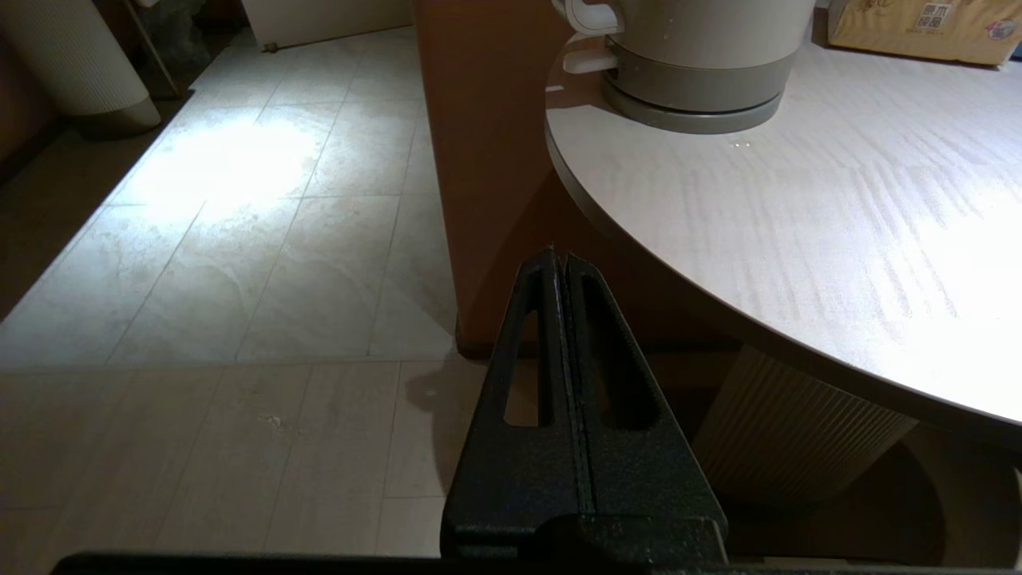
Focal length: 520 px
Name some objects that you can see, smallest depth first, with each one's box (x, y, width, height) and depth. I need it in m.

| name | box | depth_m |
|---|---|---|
| beige electric kettle | [553, 0, 262, 133] | 0.345 |
| white cylindrical bin | [0, 0, 160, 139] | 1.443 |

